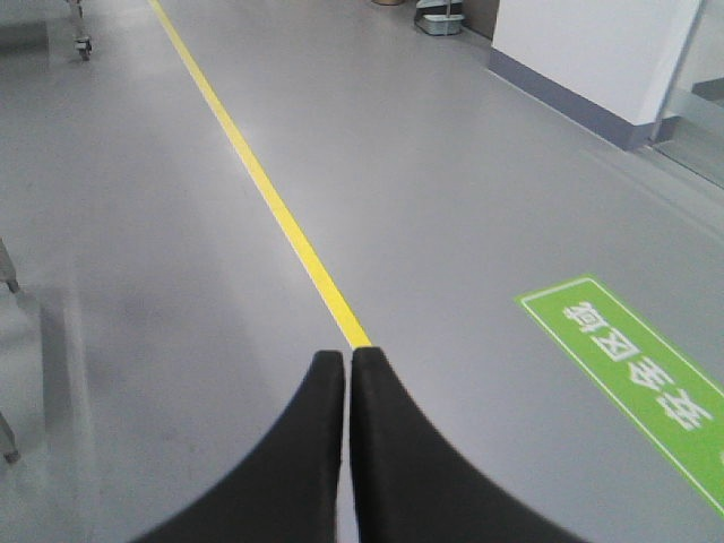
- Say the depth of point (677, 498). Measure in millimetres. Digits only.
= 1126
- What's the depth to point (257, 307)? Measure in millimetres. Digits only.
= 1511
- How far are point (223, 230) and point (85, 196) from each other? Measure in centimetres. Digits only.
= 51.9
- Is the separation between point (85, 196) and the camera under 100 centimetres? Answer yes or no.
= No
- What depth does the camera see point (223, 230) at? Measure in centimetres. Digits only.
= 177.4
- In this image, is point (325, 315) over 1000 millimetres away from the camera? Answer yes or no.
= Yes
